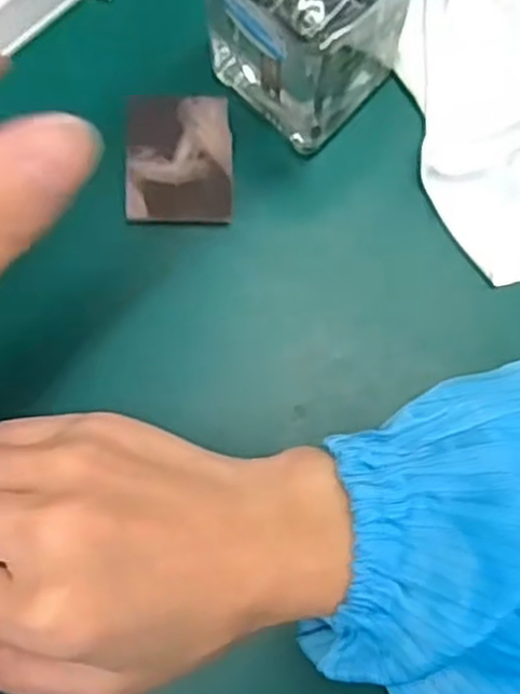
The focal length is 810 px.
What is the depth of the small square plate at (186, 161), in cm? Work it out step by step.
Endpoints: (178, 97), (178, 224)
Physical size: about 4.8 cm
Size in pixels = 224 - 97 = 127 px
Depth = focal length * physical size / size in pixels = 810 * 4.8 / 127 = 30.6 cm
